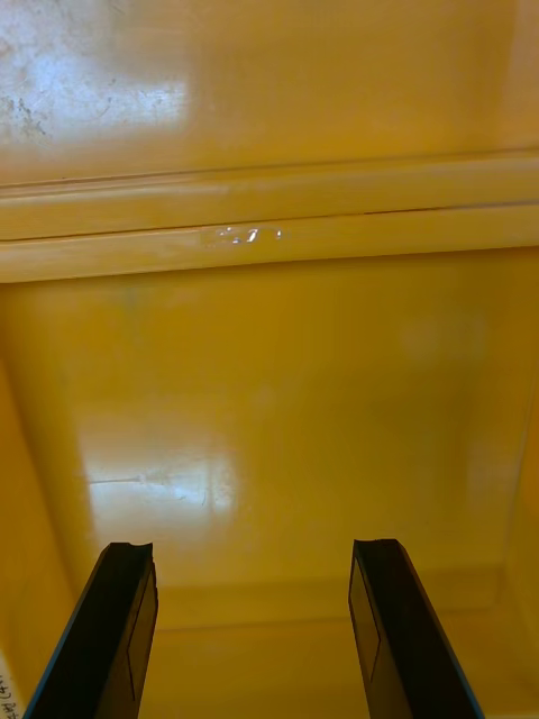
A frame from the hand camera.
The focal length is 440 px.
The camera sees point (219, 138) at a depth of 207 millimetres.
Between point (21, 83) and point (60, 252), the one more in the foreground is point (60, 252).
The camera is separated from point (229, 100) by 201 millimetres.
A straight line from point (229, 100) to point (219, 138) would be 17 millimetres long.
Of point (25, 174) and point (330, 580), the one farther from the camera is point (330, 580).
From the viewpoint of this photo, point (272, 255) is 162 millimetres away.
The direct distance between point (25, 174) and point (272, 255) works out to 137 millimetres.
